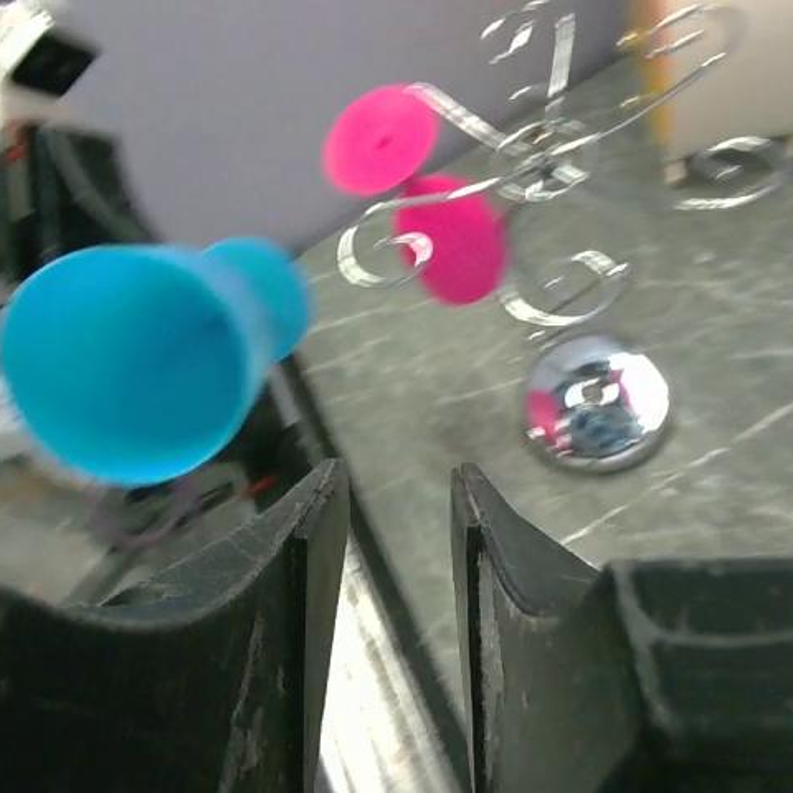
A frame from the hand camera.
### How should I move, left or right, to get my gripper in line with the pink bowl at (382, 139)?
left

### Moving forward 500 millimeters along where it's aimed, does the hand stay short of the pink bowl at (382, 139)? Yes or no?
No

